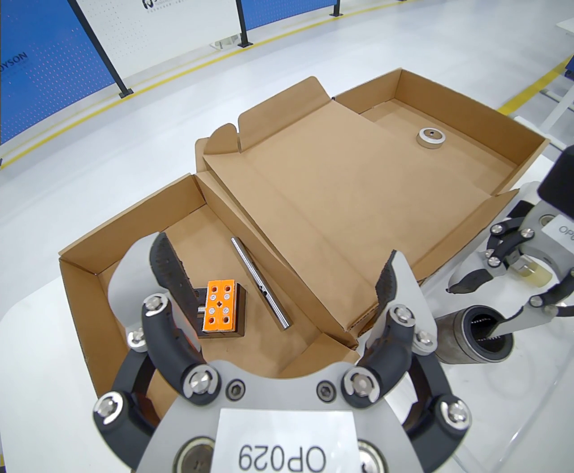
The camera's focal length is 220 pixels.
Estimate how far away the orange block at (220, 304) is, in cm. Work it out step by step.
Physical size: about 5.5 cm
Edge pixels: (219, 331), (221, 280)
Size in the image = sqrt((221 - 219)^2 + (331 - 280)^2) = 51 px
Depth = focal length * physical size / size in the image = 220 * 5.5 / 51 = 23.7 cm
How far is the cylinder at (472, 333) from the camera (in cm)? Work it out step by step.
Physical size: about 5.1 cm
Edge pixels: (472, 306), (474, 363)
Size in the image = sqrt((474 - 472)^2 + (363 - 306)^2) = 57 px
Depth = focal length * physical size / size in the image = 220 * 5.1 / 57 = 19.7 cm
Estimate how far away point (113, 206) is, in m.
1.36
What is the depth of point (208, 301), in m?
0.24
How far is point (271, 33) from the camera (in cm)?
268.2
